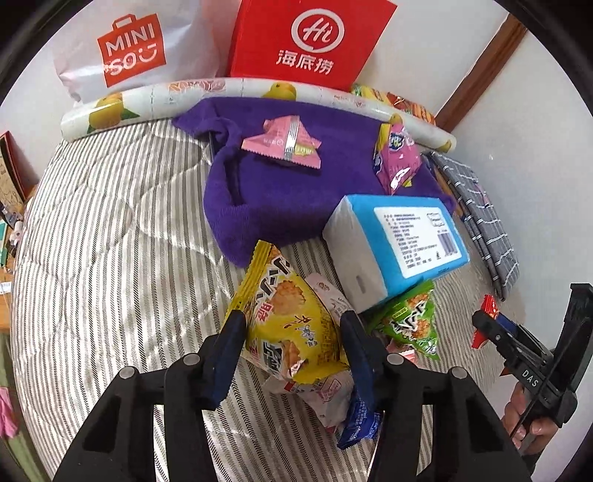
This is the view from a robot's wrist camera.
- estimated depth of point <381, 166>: 0.278 metres.
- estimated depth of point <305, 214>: 0.184 metres.
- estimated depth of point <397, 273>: 0.157 metres.
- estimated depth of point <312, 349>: 0.093 metres.
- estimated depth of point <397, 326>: 0.170 metres.
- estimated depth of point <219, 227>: 0.164 metres.
